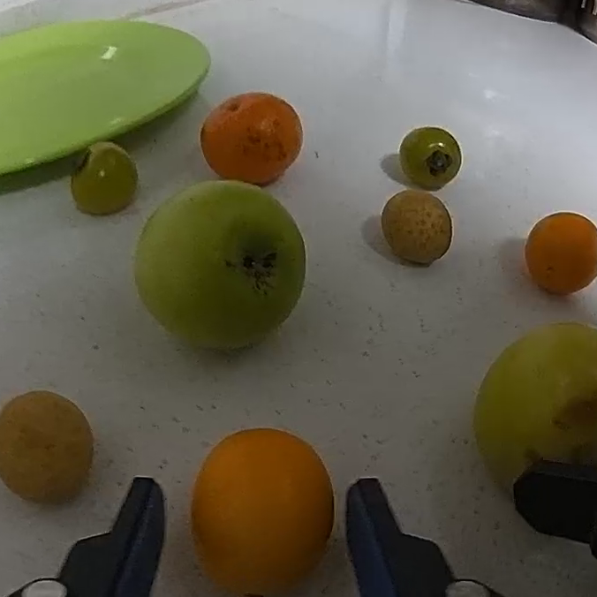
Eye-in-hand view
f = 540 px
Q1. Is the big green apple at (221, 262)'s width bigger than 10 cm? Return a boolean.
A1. False

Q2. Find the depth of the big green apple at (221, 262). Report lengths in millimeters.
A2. 138 mm.

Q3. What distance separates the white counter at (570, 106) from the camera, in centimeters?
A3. Its depth is about 32.2 cm.

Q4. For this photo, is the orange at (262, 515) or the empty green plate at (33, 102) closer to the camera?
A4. Looks like the orange.

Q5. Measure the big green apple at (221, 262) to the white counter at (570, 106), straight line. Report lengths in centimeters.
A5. Just about 34.4 cm.

